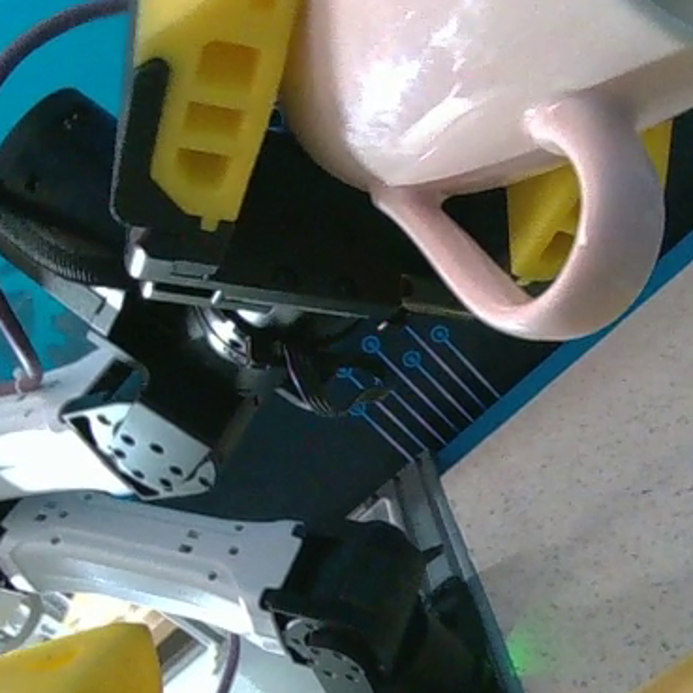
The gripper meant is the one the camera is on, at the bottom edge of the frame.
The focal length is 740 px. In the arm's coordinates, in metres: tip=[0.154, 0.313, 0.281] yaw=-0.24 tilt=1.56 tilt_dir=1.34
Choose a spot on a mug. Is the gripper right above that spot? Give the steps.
Mug: at (462, 59)
Going straight down, the gripper lands: below the image
Gap right in the image ≈ 0.047 m
Gap up in the image ≈ 0.055 m
Image right, in the arm's axes = (cos(yaw), sin(yaw)) = (cos(-0.24), sin(-0.24)) = (0.971, -0.238)
Image up, in the arm's axes = (-sin(yaw), cos(yaw)) = (0.238, 0.971)
Move = gap right · image right + gap up · image up = 0.047 · (0.971, -0.238) + 0.055 · (0.238, 0.971) = (0.059, 0.042) m
Goal = tip + move = (0.154, 0.313) + (0.059, 0.042) = (0.213, 0.355) m
Length of the move = √(0.059² + 0.042²) = 0.072 m
Lined up (within 0.02 m)? 0.072 ≥ 0.02, so no
